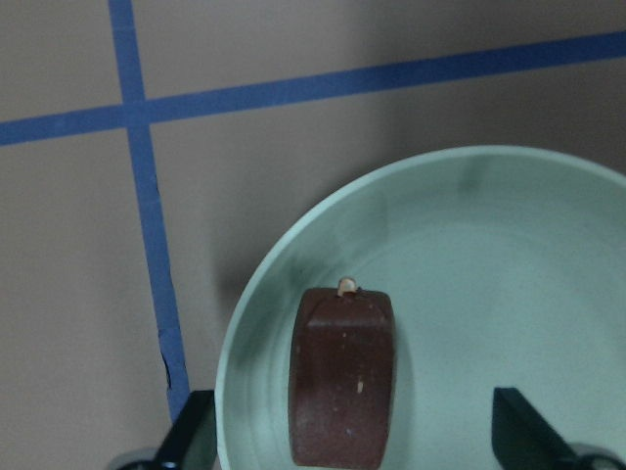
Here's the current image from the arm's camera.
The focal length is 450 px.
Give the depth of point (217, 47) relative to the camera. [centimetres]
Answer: 18 centimetres
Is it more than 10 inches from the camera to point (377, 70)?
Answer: no
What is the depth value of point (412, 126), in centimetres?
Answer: 18 centimetres
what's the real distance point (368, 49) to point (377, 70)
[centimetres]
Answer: 1 centimetre
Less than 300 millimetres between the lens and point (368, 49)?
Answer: yes
